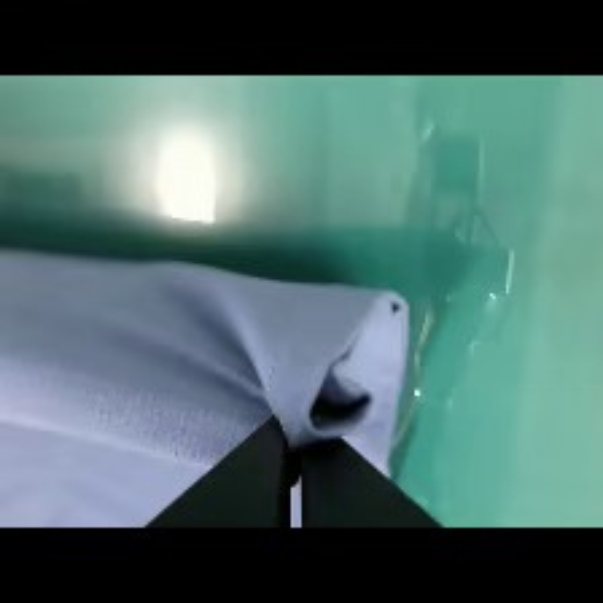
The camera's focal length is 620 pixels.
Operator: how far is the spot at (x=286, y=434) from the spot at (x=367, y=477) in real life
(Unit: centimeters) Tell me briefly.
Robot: ~3 cm
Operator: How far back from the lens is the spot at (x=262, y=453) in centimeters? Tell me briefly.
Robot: Looks like 14 cm.
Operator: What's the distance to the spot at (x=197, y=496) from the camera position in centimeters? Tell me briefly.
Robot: I'd estimate 11 cm.
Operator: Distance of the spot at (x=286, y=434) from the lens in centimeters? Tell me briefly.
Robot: Looks like 15 cm.
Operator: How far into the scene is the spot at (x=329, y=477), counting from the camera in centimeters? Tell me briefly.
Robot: Depth: 12 cm.
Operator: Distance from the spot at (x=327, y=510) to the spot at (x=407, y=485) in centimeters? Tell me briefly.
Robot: I get 21 cm.
